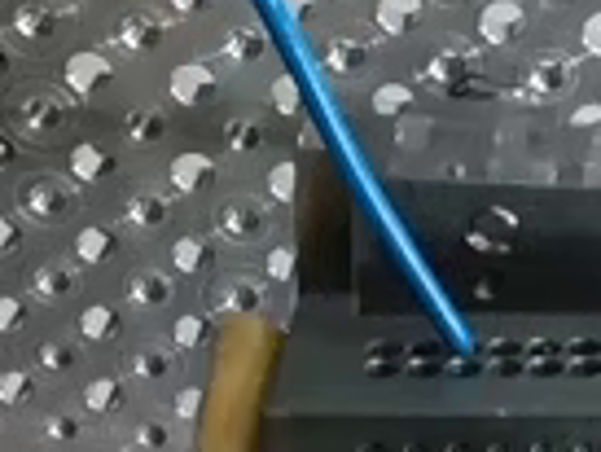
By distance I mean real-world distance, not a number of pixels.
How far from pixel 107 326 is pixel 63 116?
5.1 centimetres

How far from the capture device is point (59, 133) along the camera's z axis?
0.902ft

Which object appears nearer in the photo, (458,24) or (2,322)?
(458,24)

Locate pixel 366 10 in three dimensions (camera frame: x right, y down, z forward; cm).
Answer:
(1.2, -4.1, 25.2)

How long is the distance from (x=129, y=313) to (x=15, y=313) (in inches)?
0.98

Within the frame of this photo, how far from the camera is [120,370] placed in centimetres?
30.4

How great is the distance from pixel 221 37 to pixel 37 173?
0.051 metres

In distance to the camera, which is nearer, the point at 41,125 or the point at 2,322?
the point at 41,125

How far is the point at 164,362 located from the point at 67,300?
25mm

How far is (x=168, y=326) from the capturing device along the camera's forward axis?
0.296 meters

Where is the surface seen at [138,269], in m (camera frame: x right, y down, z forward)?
(-0.034, 0.009, 0.289)

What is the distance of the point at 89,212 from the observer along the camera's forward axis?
28.3 cm

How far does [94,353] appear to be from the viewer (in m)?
0.302

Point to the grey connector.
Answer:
[493,414]

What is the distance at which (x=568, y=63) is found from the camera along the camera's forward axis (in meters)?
0.251

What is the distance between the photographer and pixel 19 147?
278 millimetres

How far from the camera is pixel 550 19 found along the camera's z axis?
0.247 metres
